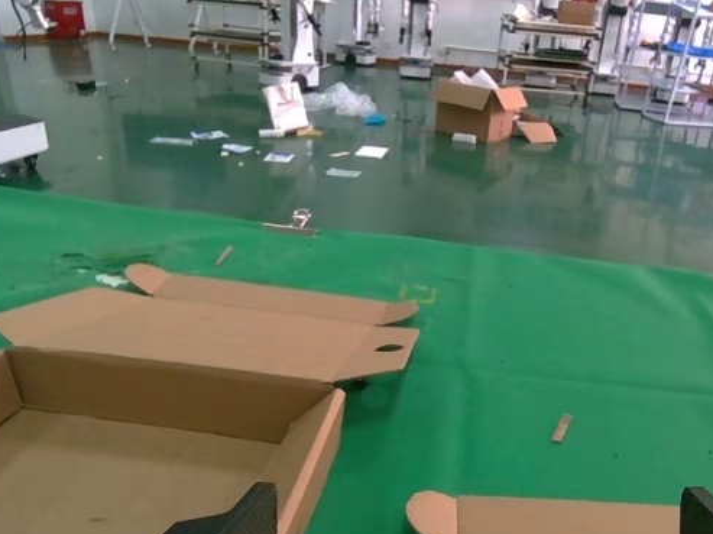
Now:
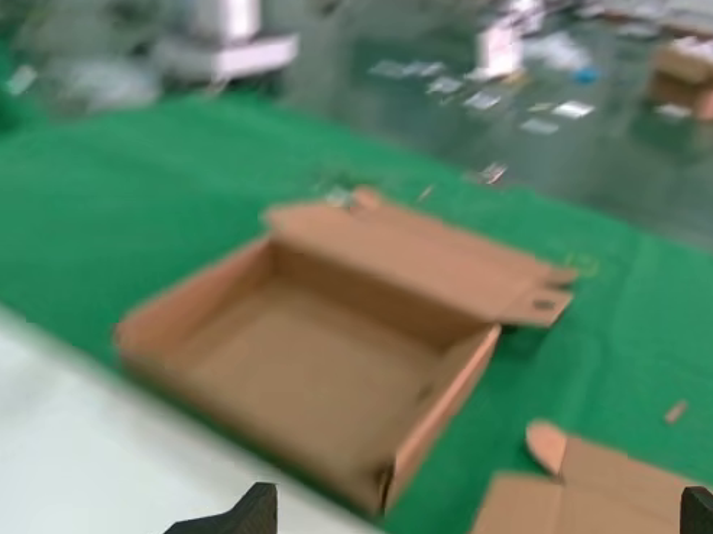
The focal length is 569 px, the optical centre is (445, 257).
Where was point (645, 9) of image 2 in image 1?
[414, 52]
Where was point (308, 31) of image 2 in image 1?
[62, 112]
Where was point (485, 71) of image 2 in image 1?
[277, 127]
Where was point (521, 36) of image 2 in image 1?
[305, 90]
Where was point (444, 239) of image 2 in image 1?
[256, 301]
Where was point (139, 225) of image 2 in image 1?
out of view
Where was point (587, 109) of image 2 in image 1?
[386, 148]
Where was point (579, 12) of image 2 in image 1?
[355, 62]
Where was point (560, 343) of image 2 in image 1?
[419, 386]
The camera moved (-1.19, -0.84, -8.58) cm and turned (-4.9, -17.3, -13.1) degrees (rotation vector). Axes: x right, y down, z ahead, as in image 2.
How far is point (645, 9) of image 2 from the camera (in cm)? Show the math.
Same point in image 1: (414, 52)
Lens distortion: small
Without the rotation = (414, 52) rotated by (4.9, 17.3, 13.1) degrees = (648, 4)
Shift in y = 4 - 9 = -5 px, too small to triangulate
Estimated depth ~ 541.7 cm
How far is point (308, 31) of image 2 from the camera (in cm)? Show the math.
Same point in image 1: (62, 112)
Lens distortion: small
Without the rotation = (62, 112) rotated by (4.9, 17.3, 13.1) degrees = (308, 24)
Shift in y = 24 - 31 = -7 px, too small to triangulate
Estimated depth ~ 443.8 cm
